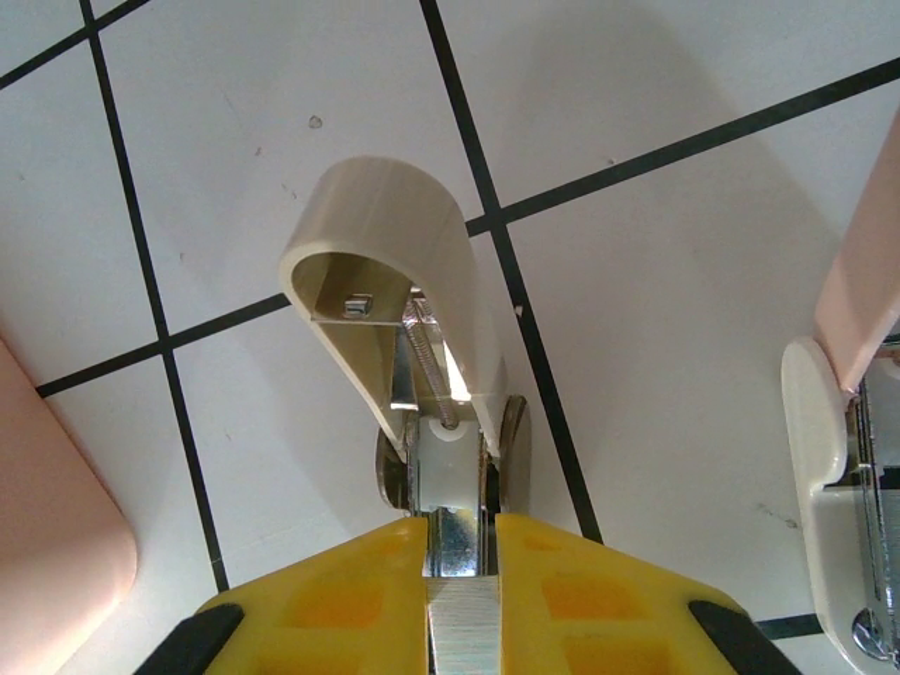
Q1. Aligning with the stapler @ (x=394, y=253). Lateral correction? Vertical correction? Report lengths in inches.
A1. I'd say 0.3 in left and 2.1 in up.

